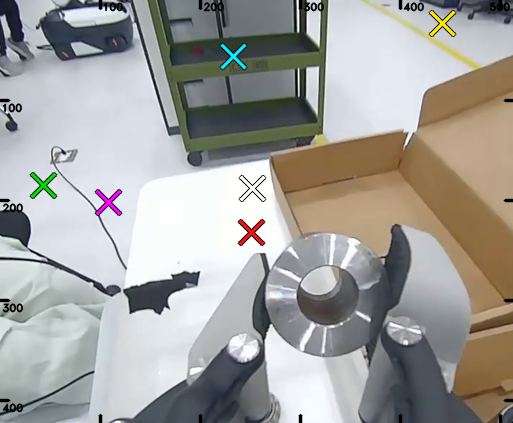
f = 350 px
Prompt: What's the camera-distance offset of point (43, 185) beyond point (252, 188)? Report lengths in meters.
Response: ~1.16 m.

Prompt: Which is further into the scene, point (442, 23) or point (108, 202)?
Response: Point (442, 23).

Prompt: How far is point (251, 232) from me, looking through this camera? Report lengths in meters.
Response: ~0.48 m.

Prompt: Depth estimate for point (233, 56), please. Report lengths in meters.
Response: ~1.46 m.

